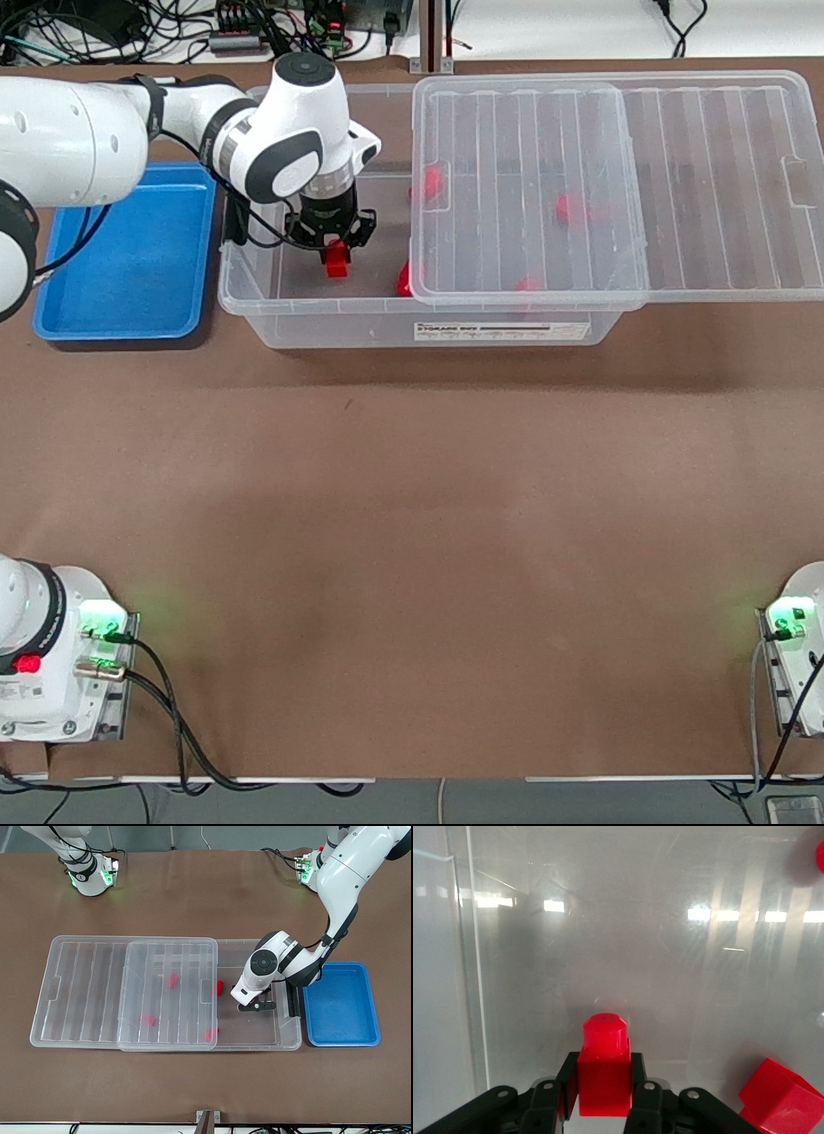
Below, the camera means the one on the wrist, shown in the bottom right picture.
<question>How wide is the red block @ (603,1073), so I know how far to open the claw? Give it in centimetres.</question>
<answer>About 3.1 cm across.</answer>
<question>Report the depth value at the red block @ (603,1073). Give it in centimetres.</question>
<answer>Its depth is about 14.2 cm.</answer>
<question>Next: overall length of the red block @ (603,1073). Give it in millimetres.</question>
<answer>About 60 mm.</answer>
